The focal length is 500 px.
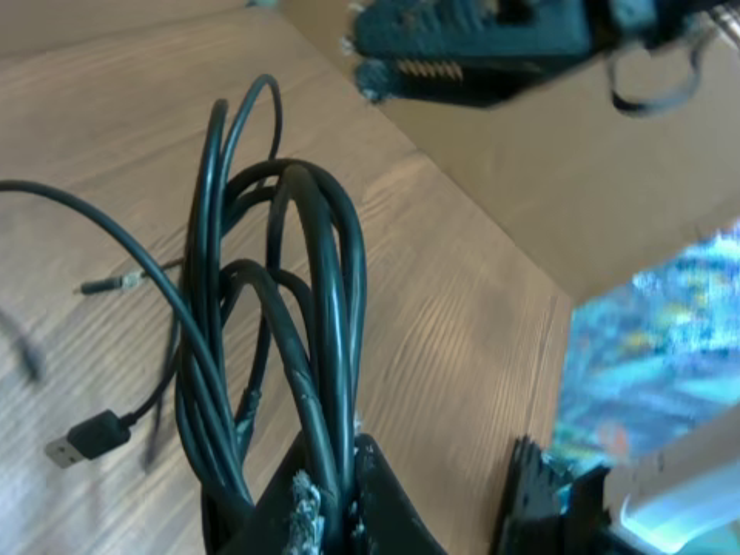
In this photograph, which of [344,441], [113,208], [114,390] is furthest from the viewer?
[113,208]

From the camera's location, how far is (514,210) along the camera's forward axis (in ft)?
3.11

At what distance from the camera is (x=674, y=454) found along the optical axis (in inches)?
15.27

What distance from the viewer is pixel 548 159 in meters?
0.88

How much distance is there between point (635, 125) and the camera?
2.603 feet

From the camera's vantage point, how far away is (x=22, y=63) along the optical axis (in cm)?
52.2

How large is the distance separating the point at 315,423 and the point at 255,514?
0.070 feet

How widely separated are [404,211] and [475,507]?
441 millimetres

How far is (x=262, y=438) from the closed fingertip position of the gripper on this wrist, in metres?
0.40

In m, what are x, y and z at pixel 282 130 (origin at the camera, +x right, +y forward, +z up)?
(-0.129, 0.731, 0.216)

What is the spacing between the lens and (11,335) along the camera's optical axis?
381mm

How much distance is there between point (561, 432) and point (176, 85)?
1098 millimetres

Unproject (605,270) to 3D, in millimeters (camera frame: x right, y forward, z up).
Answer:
(431, 943, 13)

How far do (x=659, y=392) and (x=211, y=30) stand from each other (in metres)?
1.08

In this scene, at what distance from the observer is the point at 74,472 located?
36.0 cm

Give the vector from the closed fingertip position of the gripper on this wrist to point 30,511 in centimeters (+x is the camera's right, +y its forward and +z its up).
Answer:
(-23.0, 23.7, -12.9)

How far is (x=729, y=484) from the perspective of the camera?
13.65 inches

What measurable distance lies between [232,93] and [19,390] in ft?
1.63

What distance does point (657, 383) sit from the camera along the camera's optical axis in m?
1.04

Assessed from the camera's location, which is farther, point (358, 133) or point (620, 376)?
point (620, 376)

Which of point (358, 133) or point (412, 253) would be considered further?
point (358, 133)

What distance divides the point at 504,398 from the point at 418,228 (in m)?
0.29

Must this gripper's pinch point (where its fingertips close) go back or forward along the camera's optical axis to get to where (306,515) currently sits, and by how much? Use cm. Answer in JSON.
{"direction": "back", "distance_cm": 3.2}

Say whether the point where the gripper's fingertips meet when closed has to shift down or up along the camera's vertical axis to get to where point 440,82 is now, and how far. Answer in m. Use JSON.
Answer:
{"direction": "up", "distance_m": 0.129}

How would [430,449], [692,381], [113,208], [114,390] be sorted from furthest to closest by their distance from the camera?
[692,381] → [430,449] → [113,208] → [114,390]

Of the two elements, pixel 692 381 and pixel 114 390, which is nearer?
pixel 114 390

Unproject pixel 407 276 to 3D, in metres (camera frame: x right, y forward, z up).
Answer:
(0.053, 0.726, 0.001)
